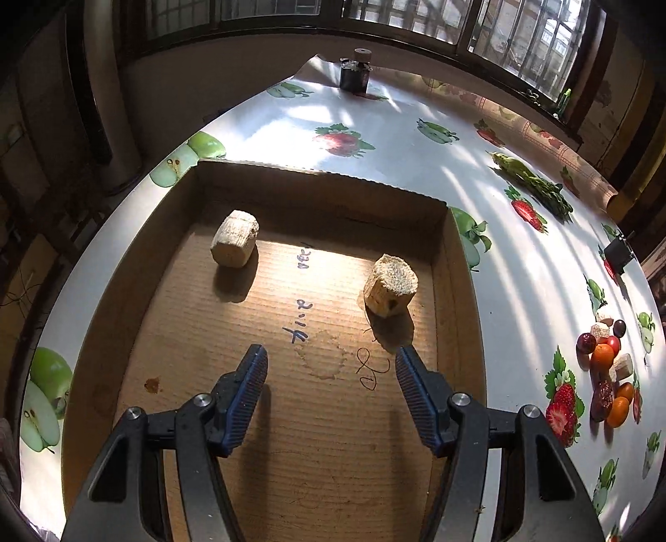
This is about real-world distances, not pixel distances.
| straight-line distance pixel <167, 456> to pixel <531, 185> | 52.1 cm |
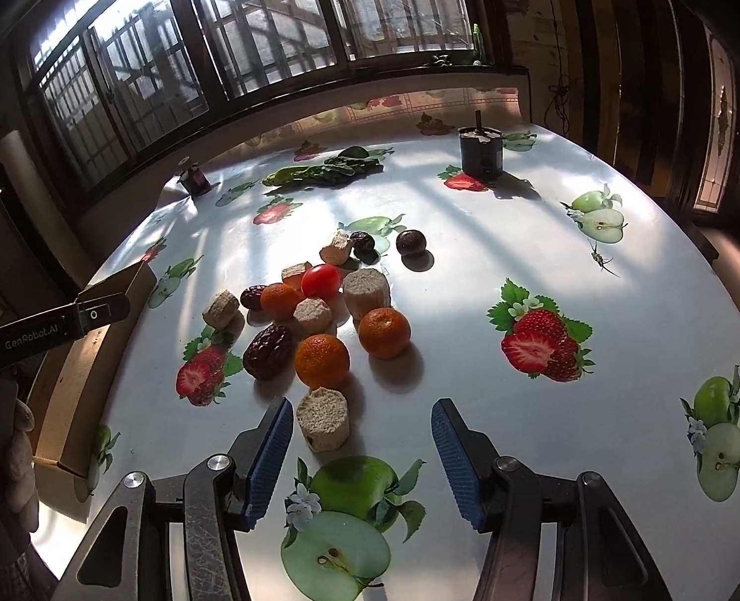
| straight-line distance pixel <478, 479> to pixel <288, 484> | 12.6 cm |
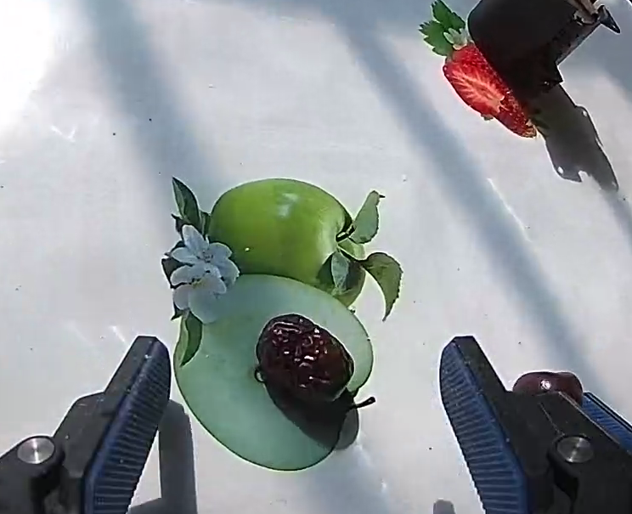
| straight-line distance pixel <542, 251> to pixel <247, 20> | 15.7 cm |
